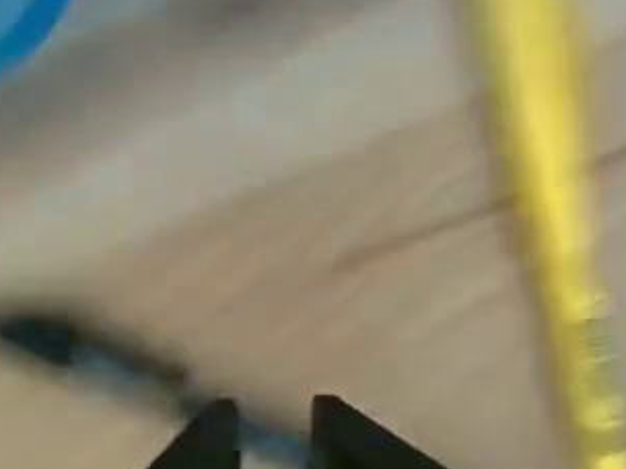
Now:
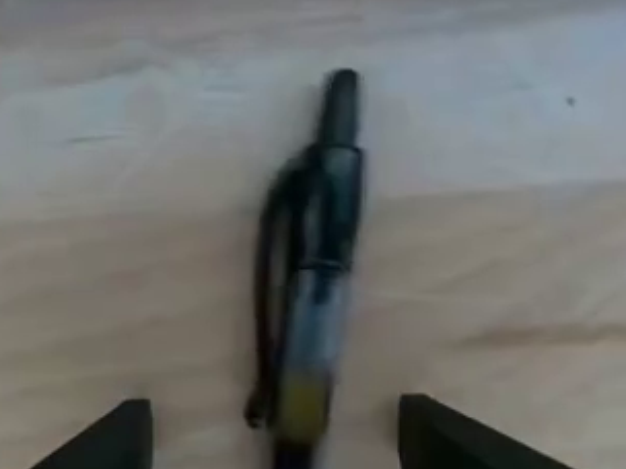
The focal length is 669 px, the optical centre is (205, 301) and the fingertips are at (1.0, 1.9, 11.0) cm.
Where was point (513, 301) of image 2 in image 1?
[356, 232]
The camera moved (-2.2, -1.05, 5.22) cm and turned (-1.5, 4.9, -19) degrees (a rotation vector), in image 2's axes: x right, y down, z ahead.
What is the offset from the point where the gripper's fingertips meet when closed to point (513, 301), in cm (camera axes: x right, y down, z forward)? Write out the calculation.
Same point in image 1: (356, 232)
Lens distortion: small
Without the rotation = (356, 232) rotated by (1.5, -4.9, 19) degrees = (315, 259)
Disparity in x = 315 - 513 = -198 px
Pixels from centre = 315 - 205 = 110 px
Depth = (focal length * move right - pixels from centre * move ahead) / disparity = (669 * (-2.2) - 110 * 5.22) / (-198) = (-1471.8 - 574.2) / (-198) = -2046 / (-198) = 10.3 cm
Right of the camera = (x - centre x) * depth / focal length = (513 - 205) * 10.3 / 669 = 4.7 cm
Down from the camera = (y - centre y) * depth / focal length = (301 - 301) * 10.3 / 669 = 0.0 cm
From the fingertips = (right, down, depth) - fingertips = (4.7, 0.0, 10.3) - (1.0, 1.9, 11.0) = (3.7, -1.9, -0.7) cm
Between the fingers? no
